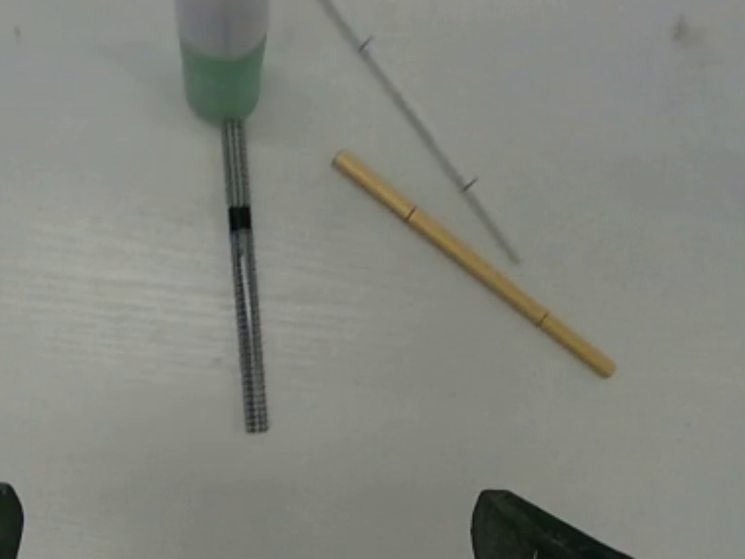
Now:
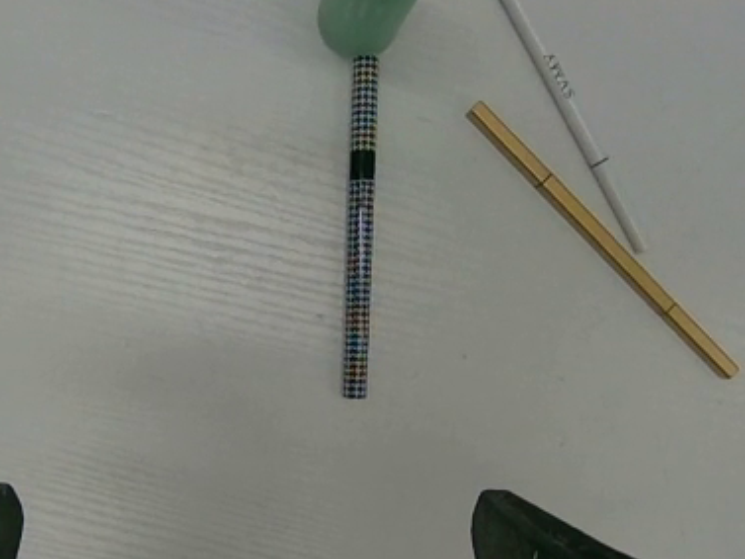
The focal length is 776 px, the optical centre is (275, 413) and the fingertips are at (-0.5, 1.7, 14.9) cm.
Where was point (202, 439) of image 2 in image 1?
[120, 485]
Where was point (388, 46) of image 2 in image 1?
[252, 109]
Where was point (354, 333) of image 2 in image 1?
[251, 372]
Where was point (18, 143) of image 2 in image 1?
out of view
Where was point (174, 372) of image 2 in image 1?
[87, 425]
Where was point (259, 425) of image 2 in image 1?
[172, 467]
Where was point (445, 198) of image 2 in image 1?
[321, 240]
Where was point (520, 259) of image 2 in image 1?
[399, 287]
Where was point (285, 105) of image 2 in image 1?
[164, 173]
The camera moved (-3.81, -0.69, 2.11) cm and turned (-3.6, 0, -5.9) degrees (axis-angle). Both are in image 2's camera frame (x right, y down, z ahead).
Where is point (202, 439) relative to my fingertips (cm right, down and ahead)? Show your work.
Match in image 1: (120, 485)
Lens distortion: small
Corrected for the turn = (120, 485) rotated by (3.6, 0, 5.9) degrees = (116, 420)
Disparity in x = 116 - 202 = -86 px
Pixels from centre = 116 - 275 = -159 px
Depth = (focal length * move right - pixels from centre * move ahead) / disparity = (776 * (-3.81) - (-159) * 2.11) / (-86) = (-2956.56 - (-335.49)) / (-86) = -2621.07 / (-86) = 30.5 cm
Right of the camera = (x - centre x) * depth / focal length = (202 - 275) * 30.5 / 776 = -2.9 cm
Down from the camera = (y - centre y) * depth / focal length = (439 - 413) * 30.5 / 776 = 1.0 cm
Offset = (right, down, depth) - fingertips = (-2.9, 1.0, 30.5) - (-0.5, 1.7, 14.9) = (-2.4, -0.7, 15.6) cm
Is that point where the fingertips would close? no
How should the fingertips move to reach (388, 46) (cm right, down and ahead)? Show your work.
Match in image 1: (252, 109)
Lens distortion: small
Corrected for the turn = (252, 109) rotated by (3.6, 0, 5.9) degrees = (286, 51)
Disparity in x = 286 - 388 = -102 px
Pixels from centre = 286 - 275 = 11 px
Depth = (focal length * move right - pixels from centre * move ahead) / disparity = (776 * (-3.81) - 11 * 2.11) / (-102) = (-2956.56 - 23.21) / (-102) = -2979.77 / (-102) = 29.2 cm
Right of the camera = (x - centre x) * depth / focal length = (388 - 275) * 29.2 / 776 = 4.3 cm
Down from the camera = (y - centre y) * depth / focal length = (46 - 413) * 29.2 / 776 = -13.8 cm
Offset = (right, down, depth) - fingertips = (4.3, -13.8, 29.2) - (-0.5, 1.7, 14.9) = (4.8, -15.5, 14.3) cm
Is that point where the fingertips would close? no
